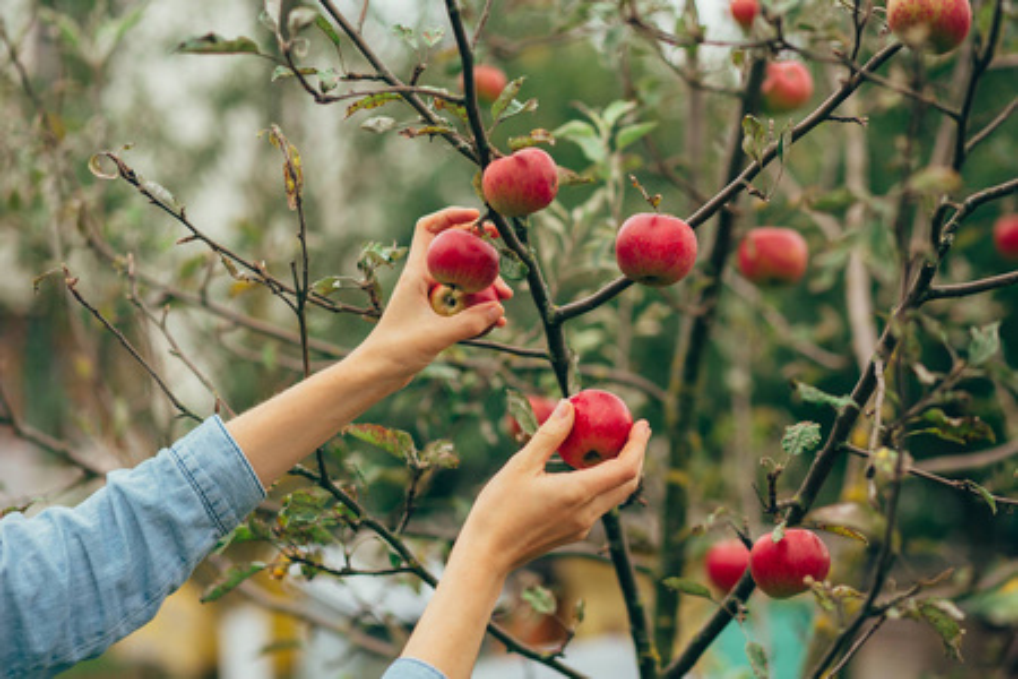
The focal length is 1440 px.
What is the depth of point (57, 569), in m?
1.26
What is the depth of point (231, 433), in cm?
131.9
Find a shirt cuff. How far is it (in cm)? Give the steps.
Location: (218, 474)
Opposite edges: (195, 428), (243, 519)
Apparent size = √((243 - 195)² + (519 - 428)²) = 103 px
Physical size ≈ 9.3 cm
Distance = focal length · physical size / apparent size = 1440 · 9.3 / 103 = 130.0 cm
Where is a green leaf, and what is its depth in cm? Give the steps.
Location: (218, 46)
Opposite edges: (177, 46), (265, 55)
Apparent size = √((265 - 177)² + (55 - 46)²) = 88 px
Physical size ≈ 6.9 cm
Distance = focal length · physical size / apparent size = 1440 · 6.9 / 88 = 112.9 cm
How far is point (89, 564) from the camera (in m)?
1.28
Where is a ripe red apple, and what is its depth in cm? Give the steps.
Location: (654, 250)
Opposite edges: (616, 245), (695, 252)
Apparent size = √((695 - 616)² + (252 - 245)²) = 79 px
Physical size ≈ 7.3 cm
Distance = focal length · physical size / apparent size = 1440 · 7.3 / 79 = 133.1 cm
